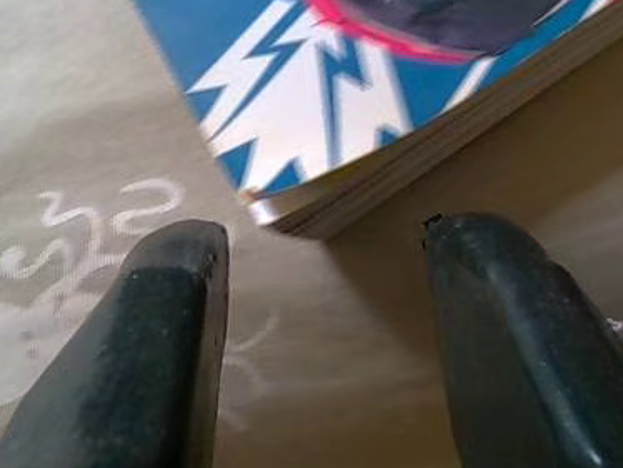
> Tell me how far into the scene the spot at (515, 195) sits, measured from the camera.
approx. 11.5 cm
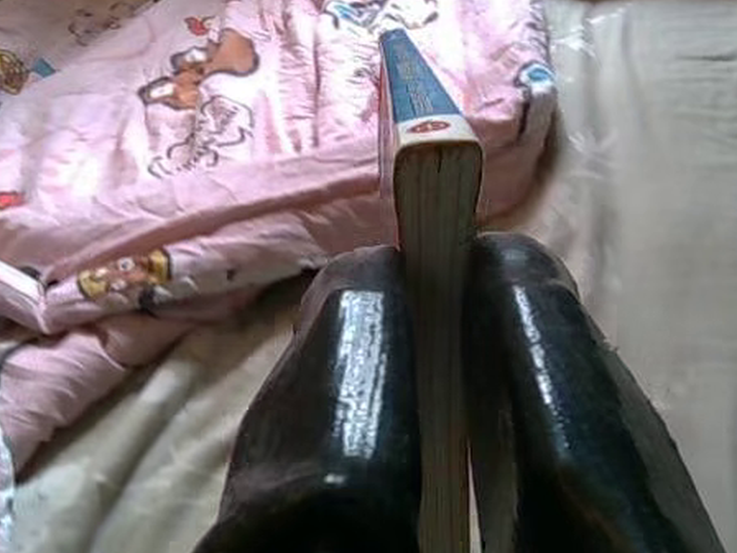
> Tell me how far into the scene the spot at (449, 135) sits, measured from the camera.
approx. 8.3 cm
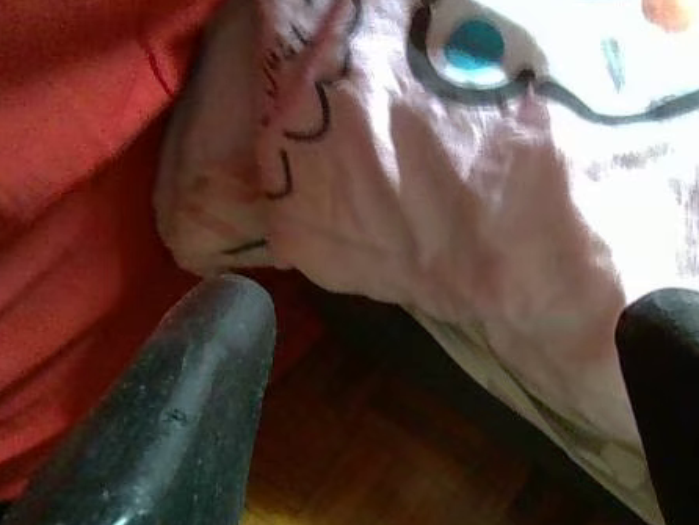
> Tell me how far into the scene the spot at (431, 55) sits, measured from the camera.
approx. 28.4 cm
